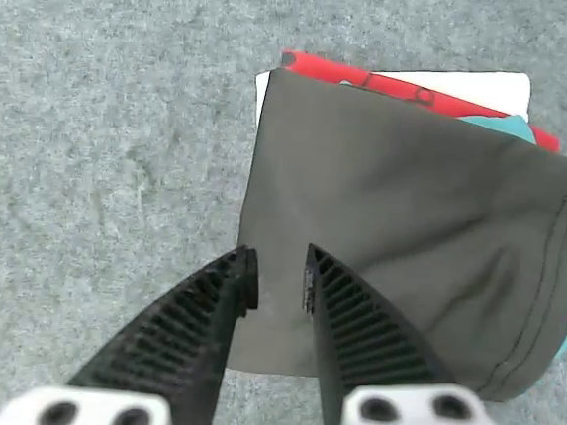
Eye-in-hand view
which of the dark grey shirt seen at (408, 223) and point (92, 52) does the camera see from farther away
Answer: Looks like point (92, 52).
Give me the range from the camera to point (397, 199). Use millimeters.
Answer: Somewhere near 220mm.
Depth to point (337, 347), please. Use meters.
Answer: Looks like 0.095m.
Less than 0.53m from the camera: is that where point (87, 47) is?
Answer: yes
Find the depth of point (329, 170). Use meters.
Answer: Estimated at 0.218m.
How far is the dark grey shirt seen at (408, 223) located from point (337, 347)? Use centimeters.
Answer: Just about 13.8cm.
